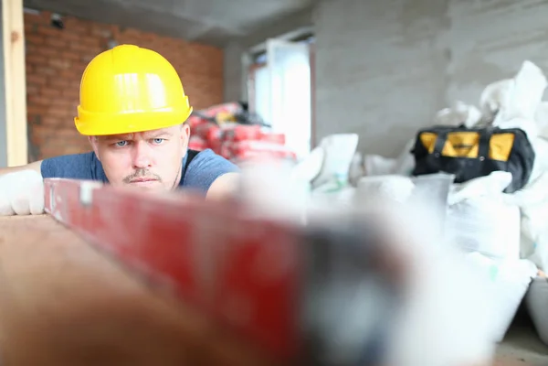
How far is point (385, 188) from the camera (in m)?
1.809
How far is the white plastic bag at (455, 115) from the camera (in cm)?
257.8
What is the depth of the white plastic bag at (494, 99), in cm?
224.0
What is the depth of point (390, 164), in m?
2.877
